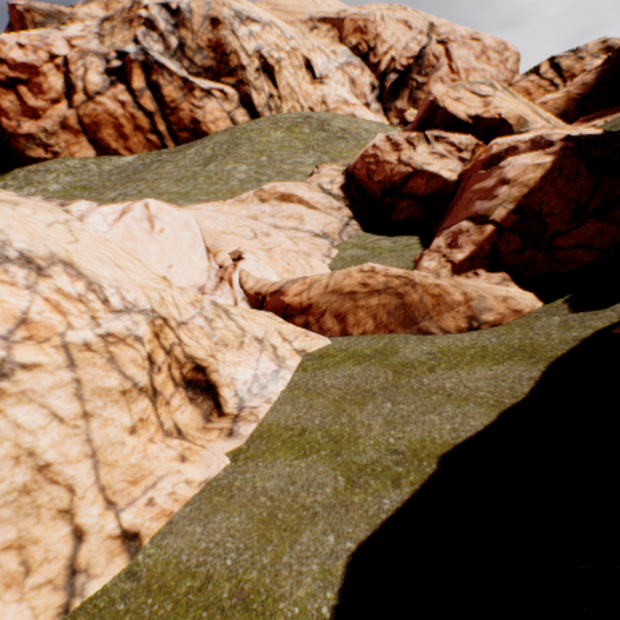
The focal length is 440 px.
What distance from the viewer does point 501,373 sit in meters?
8.43

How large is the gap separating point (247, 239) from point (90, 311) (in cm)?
1111

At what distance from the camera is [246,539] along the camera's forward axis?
250 inches

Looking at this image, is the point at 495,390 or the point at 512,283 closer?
the point at 495,390

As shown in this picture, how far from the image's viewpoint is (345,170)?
24.1m

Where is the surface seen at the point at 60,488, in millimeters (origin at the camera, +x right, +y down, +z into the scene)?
(-3482, 2487, 6282)

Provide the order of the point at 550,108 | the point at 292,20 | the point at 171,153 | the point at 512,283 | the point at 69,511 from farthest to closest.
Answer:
the point at 292,20 → the point at 171,153 → the point at 550,108 → the point at 512,283 → the point at 69,511

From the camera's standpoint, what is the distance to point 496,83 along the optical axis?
81.9 feet

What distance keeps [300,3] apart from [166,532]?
7469cm

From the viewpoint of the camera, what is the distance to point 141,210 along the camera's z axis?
44.7ft

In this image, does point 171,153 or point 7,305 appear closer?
point 7,305

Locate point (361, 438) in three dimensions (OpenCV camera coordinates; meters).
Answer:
(0.92, 2.28, 7.88)

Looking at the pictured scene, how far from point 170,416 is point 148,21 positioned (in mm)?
46278

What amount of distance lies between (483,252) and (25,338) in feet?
39.4

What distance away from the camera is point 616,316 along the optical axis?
28.1 feet

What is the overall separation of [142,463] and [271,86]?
47.7 meters

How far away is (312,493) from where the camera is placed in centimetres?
688

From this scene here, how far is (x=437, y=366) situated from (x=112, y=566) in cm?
666

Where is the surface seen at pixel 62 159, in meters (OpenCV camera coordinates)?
(-22.38, -13.68, 40.47)

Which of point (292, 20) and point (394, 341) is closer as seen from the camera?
point (394, 341)

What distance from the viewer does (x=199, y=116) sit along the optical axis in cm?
4260

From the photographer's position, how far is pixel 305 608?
5261 mm

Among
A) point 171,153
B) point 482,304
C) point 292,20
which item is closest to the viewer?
point 482,304
